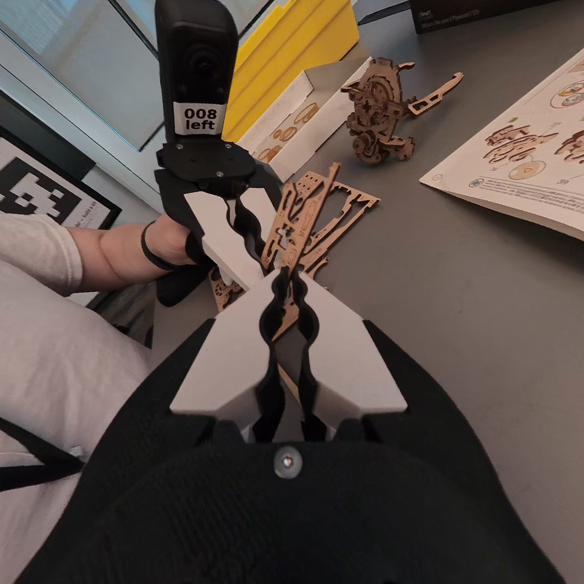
I want to know how far the spot at pixel [116, 514] is from the camera. Use a full sentence.
The camera is separated from the spot at pixel [116, 514] by 0.043 m.
How far off is the spot at pixel [485, 354] from whoever took this picture? Use a full sentence.
Relative to the camera, the spot at pixel [485, 354] sits at a depth of 0.119 m.
Find which of the spot at pixel [484, 316] and the spot at pixel [85, 451] lies farther from the camera. Use a full sentence.
Depth comparison of the spot at pixel [484, 316] and the spot at pixel [85, 451]: the farther is the spot at pixel [85, 451].
What's the depth to the spot at pixel [437, 361]? Use a full sentence.
The camera is separated from the spot at pixel [437, 361] by 0.129 m.
Is distance camera to the spot at pixel [252, 93] smaller than 0.9 m? Return a boolean.
true
the depth at the spot at pixel [335, 84]? Use a full sentence.
The z-distance from the camera to the spot at pixel [335, 84] is 0.367 m.
Determine the distance from the spot at pixel [116, 514] to the spot at pixel [335, 84]. Use a full sentence.
Going straight from the spot at pixel [116, 514] to the spot at pixel [335, 84] covers 0.486 m.
Let me check the distance from the spot at pixel [252, 93] to the spot at pixel [85, 451]. Use a full sentence.
The spot at pixel [252, 93] and the spot at pixel [85, 451] are 0.521 m apart.
